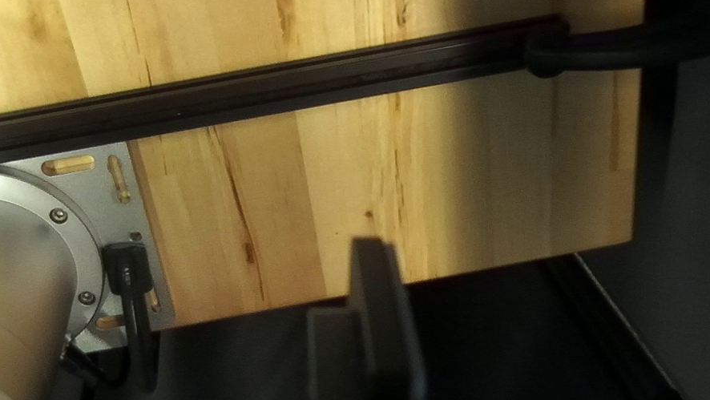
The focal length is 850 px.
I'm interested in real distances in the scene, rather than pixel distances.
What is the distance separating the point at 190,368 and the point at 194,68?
36.4cm

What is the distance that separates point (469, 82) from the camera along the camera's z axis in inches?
18.58

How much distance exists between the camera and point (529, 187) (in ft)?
1.667

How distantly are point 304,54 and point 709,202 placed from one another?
0.991ft

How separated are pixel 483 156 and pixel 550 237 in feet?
0.240

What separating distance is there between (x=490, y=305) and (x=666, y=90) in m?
0.283

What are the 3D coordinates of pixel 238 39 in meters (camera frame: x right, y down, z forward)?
(-0.061, -0.082, 0.444)

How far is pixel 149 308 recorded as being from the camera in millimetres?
506

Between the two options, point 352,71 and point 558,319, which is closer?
point 352,71

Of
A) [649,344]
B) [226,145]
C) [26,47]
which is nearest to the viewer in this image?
[26,47]

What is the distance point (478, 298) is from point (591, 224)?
0.993 feet

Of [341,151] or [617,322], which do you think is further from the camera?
[617,322]

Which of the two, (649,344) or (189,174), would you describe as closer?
(189,174)

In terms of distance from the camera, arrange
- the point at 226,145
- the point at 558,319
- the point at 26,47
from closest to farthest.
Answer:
the point at 26,47, the point at 226,145, the point at 558,319

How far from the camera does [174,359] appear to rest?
74.3 centimetres

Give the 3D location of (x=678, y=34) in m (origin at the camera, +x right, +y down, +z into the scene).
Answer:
(0.155, -0.078, 0.434)

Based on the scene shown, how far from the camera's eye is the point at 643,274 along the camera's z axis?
0.698m

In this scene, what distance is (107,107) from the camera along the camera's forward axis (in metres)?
0.443

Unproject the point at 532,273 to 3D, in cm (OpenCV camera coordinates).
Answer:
(16.9, 7.2, 82.9)

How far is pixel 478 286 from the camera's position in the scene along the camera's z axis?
0.826 meters

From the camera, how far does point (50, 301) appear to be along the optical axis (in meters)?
0.399

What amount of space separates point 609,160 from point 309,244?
0.589 feet

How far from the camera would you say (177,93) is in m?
0.447
